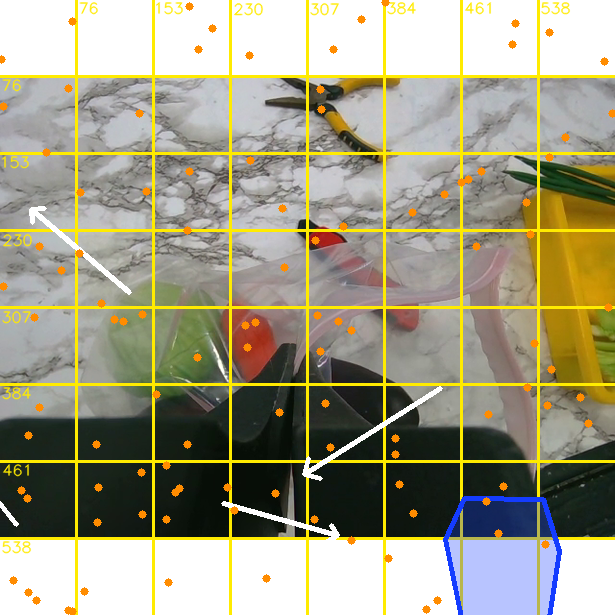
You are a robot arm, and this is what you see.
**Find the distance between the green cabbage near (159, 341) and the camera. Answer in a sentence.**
The estimated depth of the green cabbage near (159, 341) from the camera is 280 millimeters.

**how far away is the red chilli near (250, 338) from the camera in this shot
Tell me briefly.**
The depth of the red chilli near (250, 338) is 281 millimeters.

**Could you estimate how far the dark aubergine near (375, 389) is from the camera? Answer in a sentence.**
In camera coordinates, the dark aubergine near (375, 389) has a depth of 233 millimeters.

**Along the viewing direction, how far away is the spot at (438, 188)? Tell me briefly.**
The depth of the spot at (438, 188) is 435 millimeters.

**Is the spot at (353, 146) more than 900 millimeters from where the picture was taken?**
nope

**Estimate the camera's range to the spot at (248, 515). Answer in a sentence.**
The distance between the lens and the spot at (248, 515) is 62 millimeters.

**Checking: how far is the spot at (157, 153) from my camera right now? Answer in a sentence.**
From where the picture was taken, the spot at (157, 153) is about 389 millimeters away.

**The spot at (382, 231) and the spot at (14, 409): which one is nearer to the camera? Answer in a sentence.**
Between the spot at (14, 409) and the spot at (382, 231), the nearer to the camera turns out to be the spot at (14, 409).

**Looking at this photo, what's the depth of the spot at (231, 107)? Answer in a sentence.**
In this image, the depth of the spot at (231, 107) is roughly 412 millimeters.

